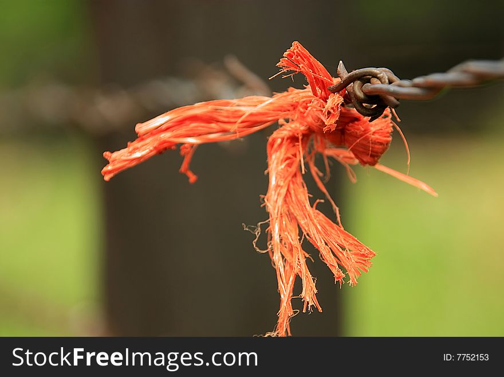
the orange plastic twine width estimate	6 centimetres.
